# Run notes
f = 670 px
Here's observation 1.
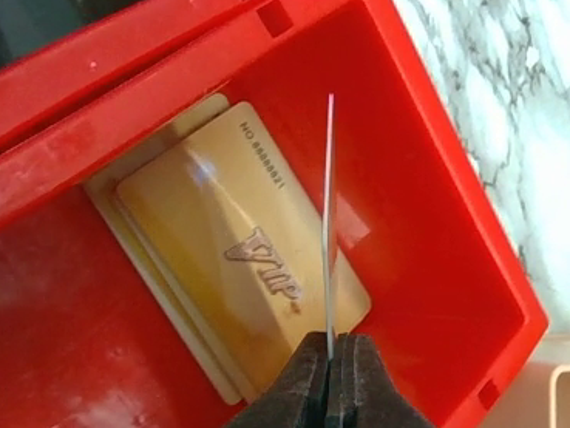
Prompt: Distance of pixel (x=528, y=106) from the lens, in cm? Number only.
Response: 31.4

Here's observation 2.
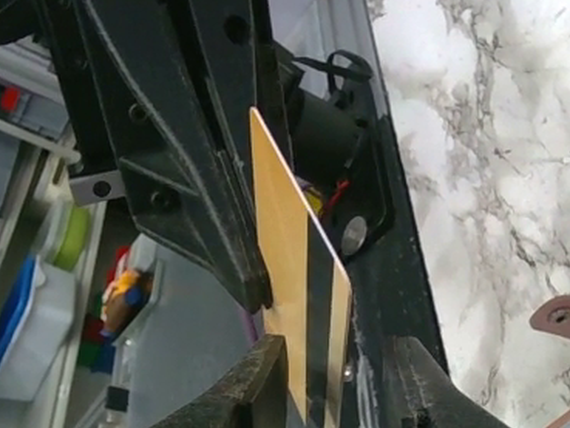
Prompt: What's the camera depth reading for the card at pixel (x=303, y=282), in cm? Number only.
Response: 14.3

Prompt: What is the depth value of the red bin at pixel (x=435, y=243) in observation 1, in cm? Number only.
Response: 19.0

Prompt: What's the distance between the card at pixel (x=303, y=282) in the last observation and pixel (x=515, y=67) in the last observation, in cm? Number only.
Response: 30.9

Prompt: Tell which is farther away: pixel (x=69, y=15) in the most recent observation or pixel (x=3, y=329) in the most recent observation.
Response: pixel (x=3, y=329) in the most recent observation

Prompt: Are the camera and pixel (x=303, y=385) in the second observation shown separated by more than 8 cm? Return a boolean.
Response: true

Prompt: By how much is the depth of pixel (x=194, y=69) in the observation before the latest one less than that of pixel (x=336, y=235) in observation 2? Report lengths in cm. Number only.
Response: 36.8

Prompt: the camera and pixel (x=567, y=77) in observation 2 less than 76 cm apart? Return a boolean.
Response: true

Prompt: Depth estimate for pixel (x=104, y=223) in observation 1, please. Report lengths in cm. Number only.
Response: 20.5

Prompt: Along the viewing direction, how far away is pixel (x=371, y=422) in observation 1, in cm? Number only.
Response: 8.8

